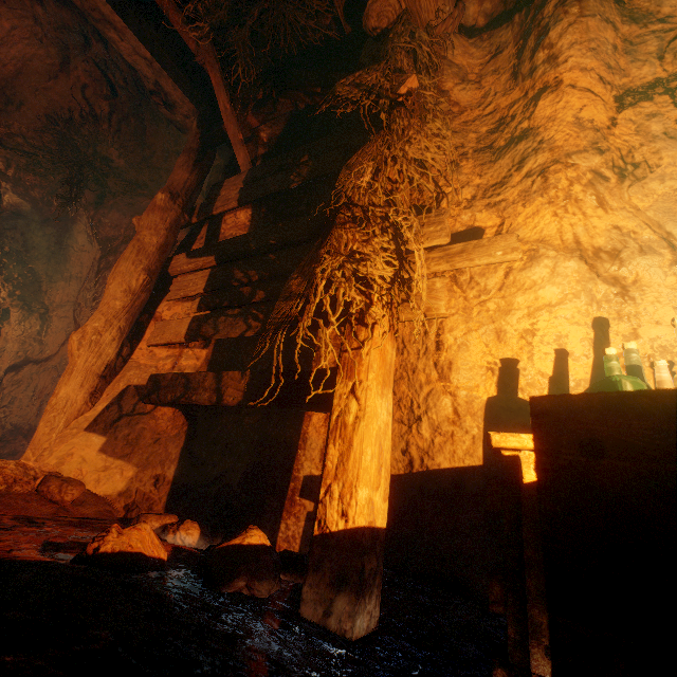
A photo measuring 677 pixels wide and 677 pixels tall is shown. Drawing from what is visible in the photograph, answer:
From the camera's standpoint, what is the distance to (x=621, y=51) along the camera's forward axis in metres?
2.07

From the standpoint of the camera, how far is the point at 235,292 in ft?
9.08

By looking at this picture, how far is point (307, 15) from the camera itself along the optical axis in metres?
3.24

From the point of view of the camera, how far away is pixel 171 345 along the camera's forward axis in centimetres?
311

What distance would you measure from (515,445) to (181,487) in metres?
2.24

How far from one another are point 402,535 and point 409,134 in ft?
7.95

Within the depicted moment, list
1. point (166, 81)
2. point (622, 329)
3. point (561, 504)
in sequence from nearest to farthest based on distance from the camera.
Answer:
point (561, 504) → point (622, 329) → point (166, 81)

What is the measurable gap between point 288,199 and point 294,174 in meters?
0.31

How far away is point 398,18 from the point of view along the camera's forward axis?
8.27ft

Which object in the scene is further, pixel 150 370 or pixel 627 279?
pixel 150 370

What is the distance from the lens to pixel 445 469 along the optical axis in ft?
6.29

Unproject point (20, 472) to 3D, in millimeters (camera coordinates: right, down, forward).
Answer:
(-1981, 834, 2109)

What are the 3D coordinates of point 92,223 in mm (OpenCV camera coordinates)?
(-3761, -1755, 5176)

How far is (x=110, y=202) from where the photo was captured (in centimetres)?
520

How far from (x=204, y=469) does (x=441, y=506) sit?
1.64 metres

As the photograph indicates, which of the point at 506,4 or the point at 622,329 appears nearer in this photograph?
the point at 622,329

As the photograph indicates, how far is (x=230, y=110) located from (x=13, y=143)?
3.49 m

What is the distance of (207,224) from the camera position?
3854mm

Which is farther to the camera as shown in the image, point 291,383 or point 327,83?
point 327,83

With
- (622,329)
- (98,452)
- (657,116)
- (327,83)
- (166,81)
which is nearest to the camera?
(622,329)

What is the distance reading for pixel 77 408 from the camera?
2695 millimetres

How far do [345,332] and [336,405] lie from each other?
366 mm

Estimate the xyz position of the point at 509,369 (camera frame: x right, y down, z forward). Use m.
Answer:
(0.95, 0.17, 1.89)
